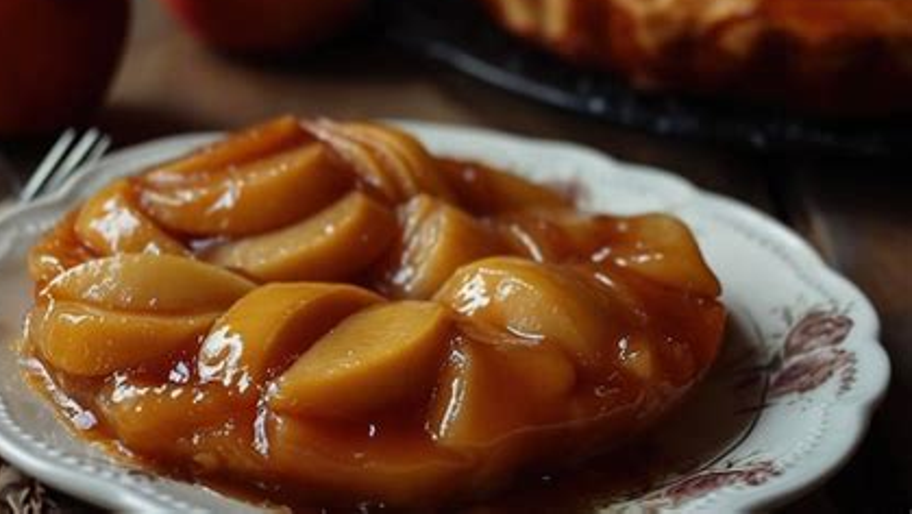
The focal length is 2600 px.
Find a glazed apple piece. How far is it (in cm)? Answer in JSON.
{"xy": [129, 312], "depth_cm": 60.0}
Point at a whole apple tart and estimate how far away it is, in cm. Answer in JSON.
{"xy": [362, 321], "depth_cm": 59.5}
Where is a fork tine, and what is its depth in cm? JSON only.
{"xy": [48, 164], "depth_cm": 76.5}
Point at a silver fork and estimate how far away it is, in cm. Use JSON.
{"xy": [66, 160], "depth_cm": 79.9}
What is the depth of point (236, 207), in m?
0.649
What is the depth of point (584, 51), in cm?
83.0
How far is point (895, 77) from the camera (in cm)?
77.4
